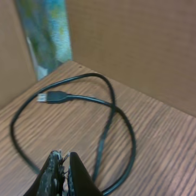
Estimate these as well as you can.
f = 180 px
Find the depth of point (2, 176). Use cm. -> Point (2, 176) sits about 16.8 cm away.
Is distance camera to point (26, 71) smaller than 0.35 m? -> yes
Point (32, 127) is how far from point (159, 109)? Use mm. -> Estimated: 156 mm.
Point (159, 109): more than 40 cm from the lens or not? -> no
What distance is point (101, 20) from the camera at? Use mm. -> Approximately 217 mm.
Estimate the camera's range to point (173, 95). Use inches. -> Close to 8.7 in.
